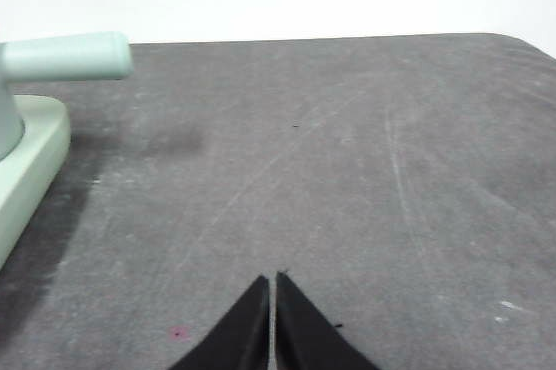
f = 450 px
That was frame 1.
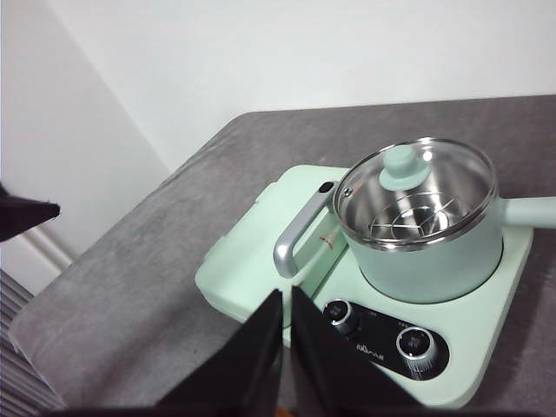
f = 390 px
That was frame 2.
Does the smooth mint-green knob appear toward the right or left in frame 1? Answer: Left
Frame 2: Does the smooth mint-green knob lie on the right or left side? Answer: Right
